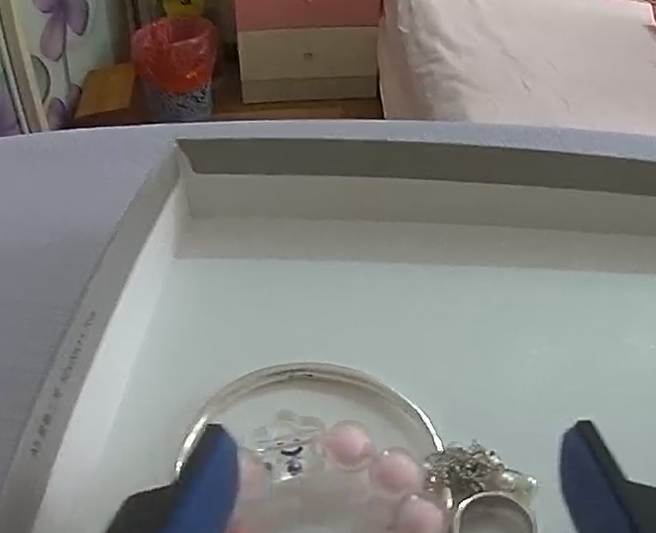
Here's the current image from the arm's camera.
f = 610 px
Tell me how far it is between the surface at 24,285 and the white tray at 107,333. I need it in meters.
0.074 meters
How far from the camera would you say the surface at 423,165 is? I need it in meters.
0.214 meters
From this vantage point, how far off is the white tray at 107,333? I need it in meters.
0.165 meters
